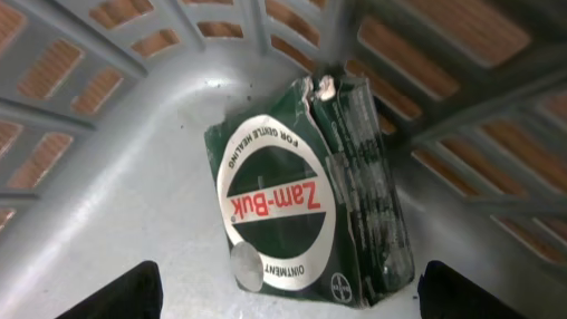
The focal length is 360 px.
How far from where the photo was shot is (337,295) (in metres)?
0.095

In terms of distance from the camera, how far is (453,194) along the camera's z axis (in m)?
0.130

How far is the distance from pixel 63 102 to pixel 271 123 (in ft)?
0.245

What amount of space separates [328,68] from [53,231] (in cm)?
13.4

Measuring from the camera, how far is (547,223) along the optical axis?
0.327 ft

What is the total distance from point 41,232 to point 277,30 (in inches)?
5.11

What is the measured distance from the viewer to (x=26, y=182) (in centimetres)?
13.5

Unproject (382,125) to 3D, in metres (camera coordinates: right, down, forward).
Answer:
(0.034, -0.012, 0.126)

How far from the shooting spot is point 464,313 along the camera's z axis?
69 millimetres

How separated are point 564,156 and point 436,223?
75mm

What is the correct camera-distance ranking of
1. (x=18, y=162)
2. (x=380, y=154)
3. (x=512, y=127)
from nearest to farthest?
(x=512, y=127) < (x=380, y=154) < (x=18, y=162)

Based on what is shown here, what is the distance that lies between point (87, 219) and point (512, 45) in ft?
0.537

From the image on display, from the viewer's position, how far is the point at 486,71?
6.6 cm

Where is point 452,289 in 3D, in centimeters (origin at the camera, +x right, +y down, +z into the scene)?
(3.7, 2.8, 7.8)

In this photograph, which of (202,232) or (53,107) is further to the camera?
(202,232)

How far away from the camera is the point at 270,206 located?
0.114 meters

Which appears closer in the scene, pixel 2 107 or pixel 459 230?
pixel 2 107

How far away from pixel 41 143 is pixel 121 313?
8.1cm

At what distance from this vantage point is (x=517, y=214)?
0.108 m

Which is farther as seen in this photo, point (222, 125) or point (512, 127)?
point (222, 125)

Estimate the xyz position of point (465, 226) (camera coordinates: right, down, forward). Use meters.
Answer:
(0.069, 0.026, 0.136)

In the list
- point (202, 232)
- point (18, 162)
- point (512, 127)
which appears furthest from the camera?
point (202, 232)

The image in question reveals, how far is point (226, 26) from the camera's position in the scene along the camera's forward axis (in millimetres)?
127
